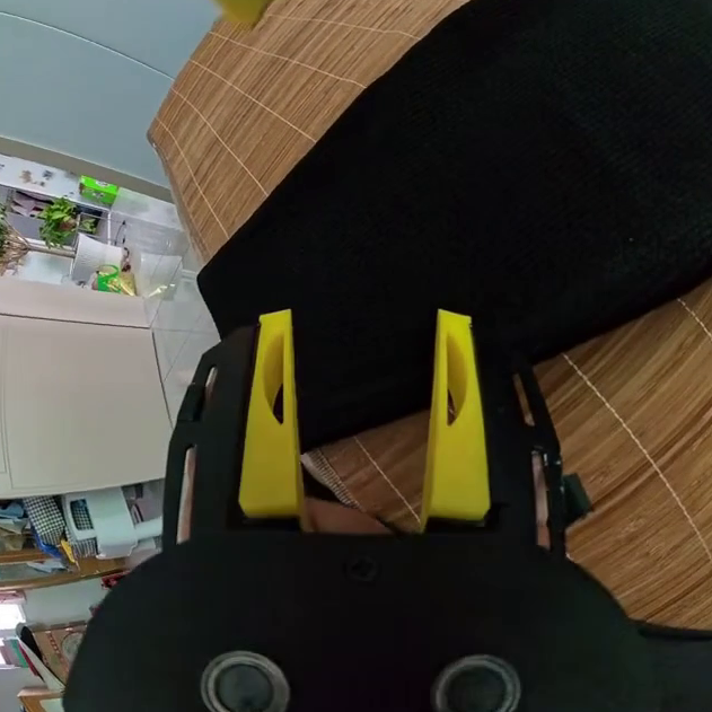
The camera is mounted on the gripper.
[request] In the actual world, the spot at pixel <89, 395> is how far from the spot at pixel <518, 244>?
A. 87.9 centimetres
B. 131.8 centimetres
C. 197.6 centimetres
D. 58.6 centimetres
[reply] C
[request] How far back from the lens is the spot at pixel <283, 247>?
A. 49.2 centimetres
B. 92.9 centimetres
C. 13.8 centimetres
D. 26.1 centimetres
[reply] D
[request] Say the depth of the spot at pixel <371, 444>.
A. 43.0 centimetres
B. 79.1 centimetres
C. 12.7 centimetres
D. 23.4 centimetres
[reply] D
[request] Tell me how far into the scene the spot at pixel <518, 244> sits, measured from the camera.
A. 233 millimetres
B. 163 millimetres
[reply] B
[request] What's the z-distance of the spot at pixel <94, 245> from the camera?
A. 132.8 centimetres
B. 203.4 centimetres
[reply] B
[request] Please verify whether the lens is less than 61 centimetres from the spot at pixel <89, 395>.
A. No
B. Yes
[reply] A
